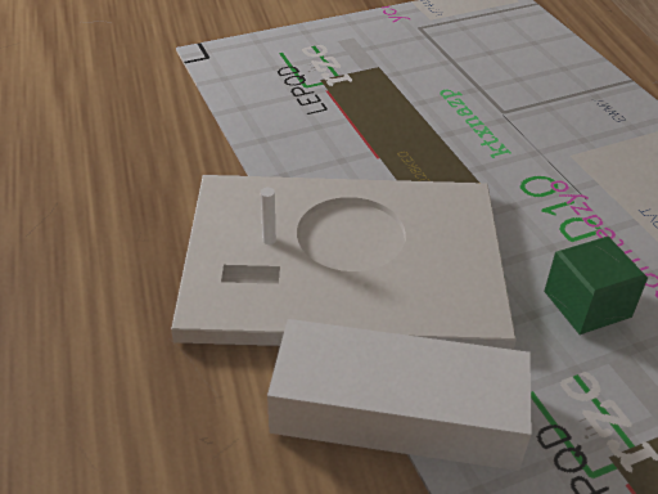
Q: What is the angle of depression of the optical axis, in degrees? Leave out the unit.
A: 44
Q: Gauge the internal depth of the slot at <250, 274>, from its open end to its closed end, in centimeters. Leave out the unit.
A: 0.5
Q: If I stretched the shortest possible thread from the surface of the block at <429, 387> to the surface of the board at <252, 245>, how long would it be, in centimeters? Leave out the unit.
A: 0.6
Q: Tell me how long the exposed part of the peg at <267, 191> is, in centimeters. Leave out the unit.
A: 2.7
